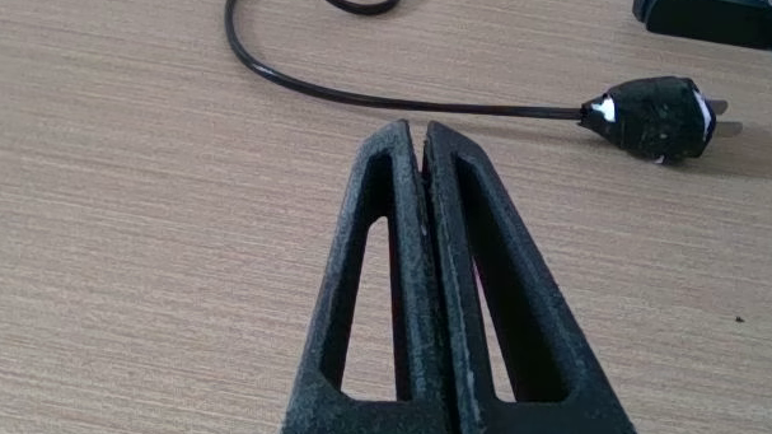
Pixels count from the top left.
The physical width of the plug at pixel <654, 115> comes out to 1.2 inches.
